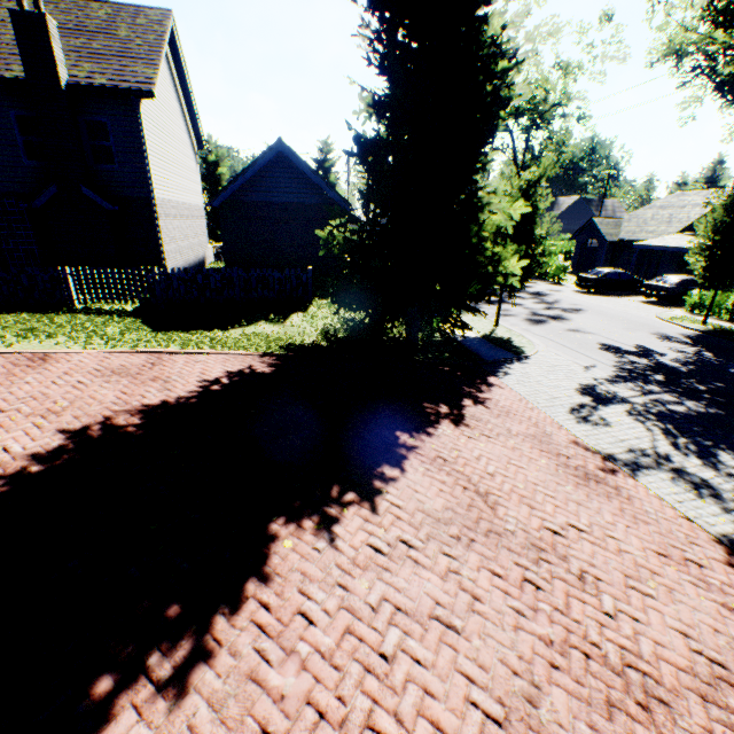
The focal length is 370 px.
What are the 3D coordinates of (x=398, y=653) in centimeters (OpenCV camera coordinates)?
(29, 265, 340)

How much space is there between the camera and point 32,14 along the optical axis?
11477 millimetres

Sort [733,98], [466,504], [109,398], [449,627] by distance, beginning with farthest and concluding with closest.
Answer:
1. [733,98]
2. [109,398]
3. [466,504]
4. [449,627]

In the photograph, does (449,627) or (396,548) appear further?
(396,548)

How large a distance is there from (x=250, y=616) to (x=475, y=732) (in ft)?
7.01

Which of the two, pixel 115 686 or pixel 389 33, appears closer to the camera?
pixel 115 686

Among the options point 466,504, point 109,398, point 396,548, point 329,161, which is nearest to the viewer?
point 396,548

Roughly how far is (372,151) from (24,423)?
9880 millimetres

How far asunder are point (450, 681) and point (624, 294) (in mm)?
30212

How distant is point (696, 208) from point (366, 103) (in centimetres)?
3581

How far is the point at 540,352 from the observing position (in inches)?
531

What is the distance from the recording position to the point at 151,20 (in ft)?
51.1

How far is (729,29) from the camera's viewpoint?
14750mm

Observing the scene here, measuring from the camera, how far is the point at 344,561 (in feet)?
14.0

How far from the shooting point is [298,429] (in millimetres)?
6855

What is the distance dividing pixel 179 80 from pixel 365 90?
14480 mm

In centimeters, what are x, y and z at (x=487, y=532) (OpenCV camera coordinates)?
(166, 227, 504)

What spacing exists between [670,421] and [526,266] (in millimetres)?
8126

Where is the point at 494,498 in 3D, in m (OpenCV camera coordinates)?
(2.01, 2.06, 5.76)

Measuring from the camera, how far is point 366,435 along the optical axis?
7.00 metres

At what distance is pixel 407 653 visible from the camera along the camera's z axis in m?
3.42

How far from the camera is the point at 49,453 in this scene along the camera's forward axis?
17.7ft

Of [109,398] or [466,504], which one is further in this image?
[109,398]
